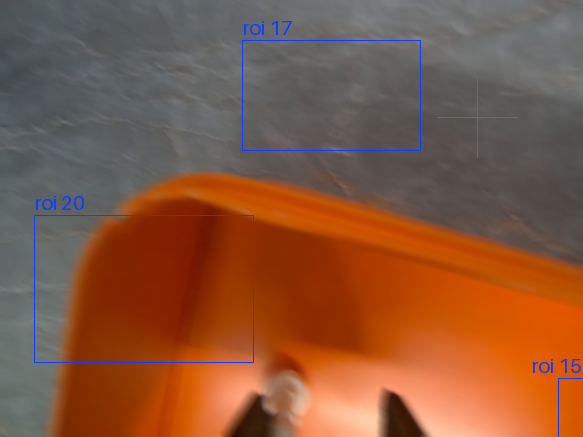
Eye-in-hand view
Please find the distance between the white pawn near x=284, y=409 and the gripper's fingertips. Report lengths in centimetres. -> Approx. 1.3 cm
